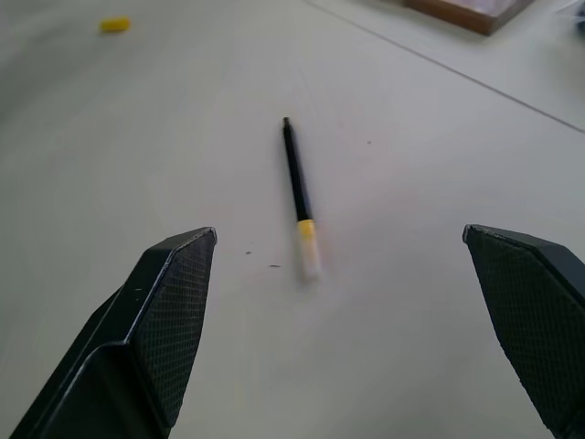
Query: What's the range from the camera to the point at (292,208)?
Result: About 0.237m
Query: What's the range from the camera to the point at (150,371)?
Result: About 0.061m
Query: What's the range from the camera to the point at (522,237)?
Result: About 0.082m
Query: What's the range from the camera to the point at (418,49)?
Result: About 0.322m
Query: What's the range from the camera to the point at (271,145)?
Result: About 0.275m
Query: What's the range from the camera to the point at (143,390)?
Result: About 0.060m
